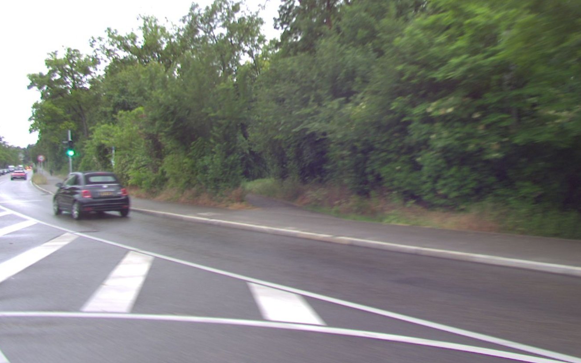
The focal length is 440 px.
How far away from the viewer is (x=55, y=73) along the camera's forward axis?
66.2 meters

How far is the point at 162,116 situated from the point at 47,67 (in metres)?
54.5

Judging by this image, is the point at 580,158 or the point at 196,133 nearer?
the point at 580,158

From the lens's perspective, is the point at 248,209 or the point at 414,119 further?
the point at 248,209

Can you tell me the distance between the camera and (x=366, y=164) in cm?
1442

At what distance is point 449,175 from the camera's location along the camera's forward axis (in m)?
11.9

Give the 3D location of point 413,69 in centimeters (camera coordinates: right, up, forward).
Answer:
(340, 299, 1193)

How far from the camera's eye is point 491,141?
427 inches

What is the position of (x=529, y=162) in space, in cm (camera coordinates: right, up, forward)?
(637, 48, 1142)

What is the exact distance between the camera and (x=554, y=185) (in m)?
11.6

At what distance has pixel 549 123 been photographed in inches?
449

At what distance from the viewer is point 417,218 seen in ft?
37.7

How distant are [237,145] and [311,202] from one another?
3.72 metres

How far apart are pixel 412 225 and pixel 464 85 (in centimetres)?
410

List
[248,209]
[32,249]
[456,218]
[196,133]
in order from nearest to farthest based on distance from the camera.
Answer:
[32,249], [456,218], [248,209], [196,133]

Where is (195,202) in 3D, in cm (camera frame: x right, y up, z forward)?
(-394, -86, 1873)

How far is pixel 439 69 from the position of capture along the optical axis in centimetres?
1321

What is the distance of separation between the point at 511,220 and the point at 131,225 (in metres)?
10.2

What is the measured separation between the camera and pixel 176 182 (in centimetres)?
2028

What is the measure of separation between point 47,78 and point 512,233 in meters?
70.4

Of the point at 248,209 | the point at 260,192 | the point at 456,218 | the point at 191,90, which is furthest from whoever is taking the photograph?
the point at 260,192

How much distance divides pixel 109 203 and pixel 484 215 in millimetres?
10423

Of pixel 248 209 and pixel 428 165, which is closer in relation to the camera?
pixel 428 165
